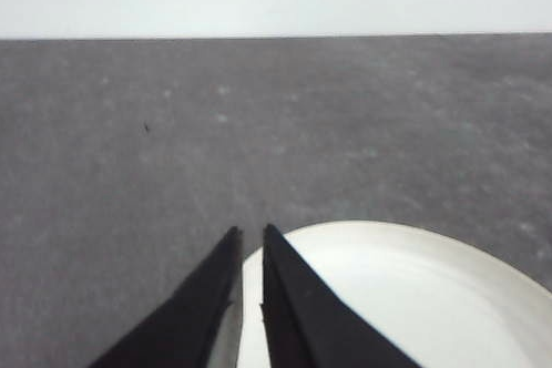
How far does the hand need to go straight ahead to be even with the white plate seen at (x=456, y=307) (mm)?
roughly 137 mm
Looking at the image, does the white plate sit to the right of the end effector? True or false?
true
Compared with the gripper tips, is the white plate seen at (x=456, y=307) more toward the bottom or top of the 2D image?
bottom
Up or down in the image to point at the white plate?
down
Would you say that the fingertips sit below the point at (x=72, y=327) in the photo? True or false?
false
